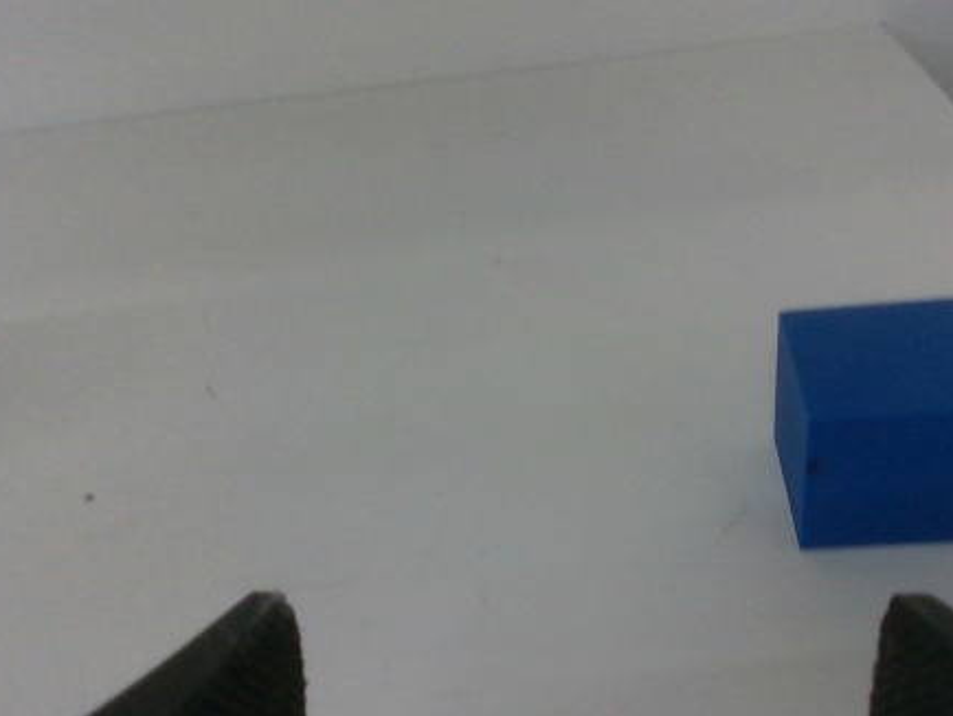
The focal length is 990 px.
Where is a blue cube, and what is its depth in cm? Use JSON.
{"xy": [890, 422], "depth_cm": 25.7}
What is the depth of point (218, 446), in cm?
35.5
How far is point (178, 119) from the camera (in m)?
0.591
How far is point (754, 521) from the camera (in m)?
0.299
